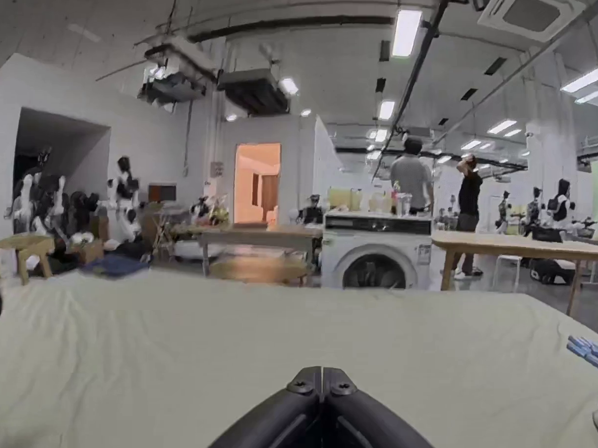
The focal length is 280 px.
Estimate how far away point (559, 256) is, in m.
1.259
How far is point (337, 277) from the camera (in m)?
1.504
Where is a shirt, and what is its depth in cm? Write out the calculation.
Pixel: (407, 169)
Opposite edges: (397, 158), (425, 195)
Size in the image = √((425 − 397)² + (195 − 158)²) = 46 px
True size ≈ 51.1 cm
Distance from the camera = focal length × true size / size in the image = 280 × 51.1 / 46 = 311.0 cm
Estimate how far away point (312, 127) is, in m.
6.133
